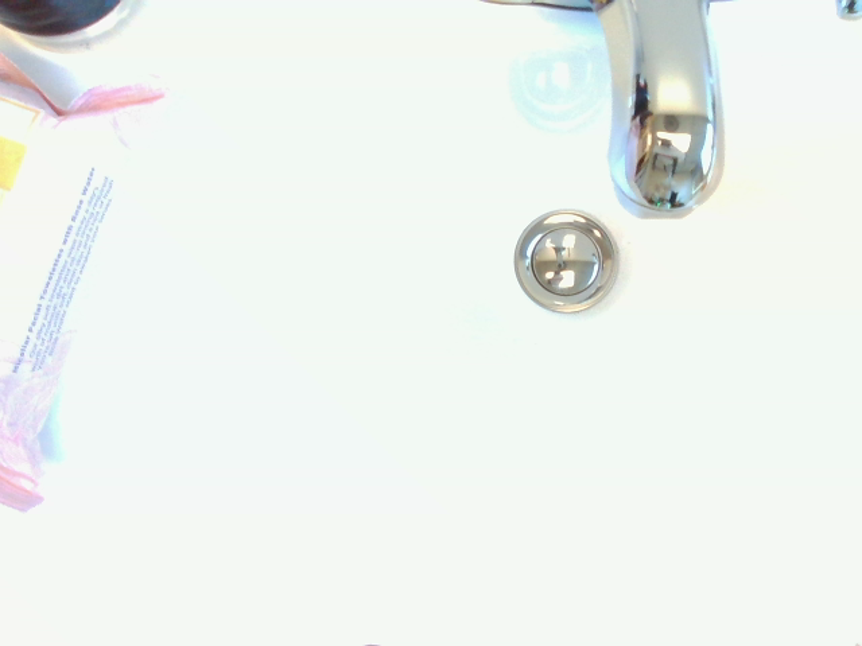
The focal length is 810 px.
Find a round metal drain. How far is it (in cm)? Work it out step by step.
Location: (567, 252)
Endpoints: (529, 225), (602, 298)
Size in the image = sqrt((602 - 529)^2 + (298 - 225)^2) = 103 px
Actual size: about 5.5 cm
Depth = focal length * actual size / size in the image = 810 * 5.5 / 103 = 43.3 cm
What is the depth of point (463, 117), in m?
0.450
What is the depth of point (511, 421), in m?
0.443
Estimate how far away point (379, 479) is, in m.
0.446
